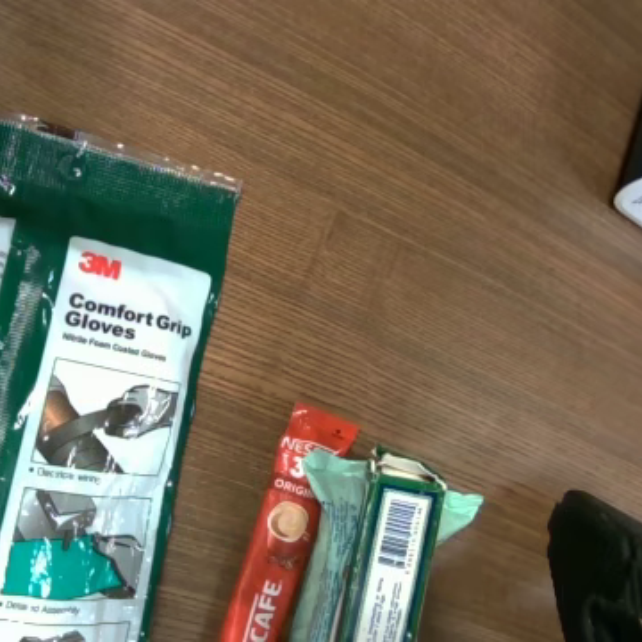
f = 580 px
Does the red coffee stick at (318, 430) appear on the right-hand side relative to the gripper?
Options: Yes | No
Yes
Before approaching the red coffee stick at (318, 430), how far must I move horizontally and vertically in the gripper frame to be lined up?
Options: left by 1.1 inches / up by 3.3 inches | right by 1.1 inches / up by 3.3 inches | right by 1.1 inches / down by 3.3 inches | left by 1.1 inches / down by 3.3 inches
right by 1.1 inches / down by 3.3 inches
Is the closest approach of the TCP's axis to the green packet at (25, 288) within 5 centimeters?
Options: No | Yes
No
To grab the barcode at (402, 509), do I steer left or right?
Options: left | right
right
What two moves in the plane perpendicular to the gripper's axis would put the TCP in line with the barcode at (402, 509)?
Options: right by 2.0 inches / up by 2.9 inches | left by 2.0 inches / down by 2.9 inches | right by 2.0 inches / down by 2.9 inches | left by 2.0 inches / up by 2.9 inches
right by 2.0 inches / down by 2.9 inches
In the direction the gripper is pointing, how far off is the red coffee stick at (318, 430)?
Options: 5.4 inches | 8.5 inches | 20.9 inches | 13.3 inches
5.4 inches
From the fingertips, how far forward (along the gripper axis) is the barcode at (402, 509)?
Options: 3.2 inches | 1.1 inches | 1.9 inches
3.2 inches
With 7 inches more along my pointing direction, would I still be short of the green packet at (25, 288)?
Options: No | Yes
No
